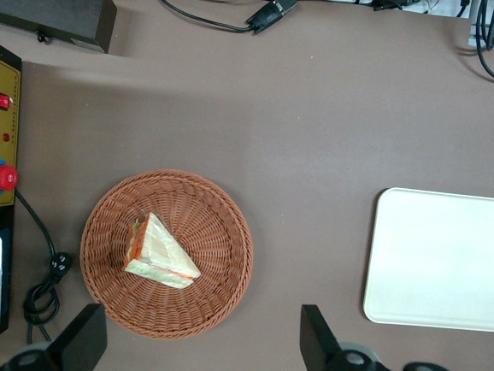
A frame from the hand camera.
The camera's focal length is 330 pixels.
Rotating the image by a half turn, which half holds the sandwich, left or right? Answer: Right
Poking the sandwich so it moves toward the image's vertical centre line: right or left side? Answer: Left
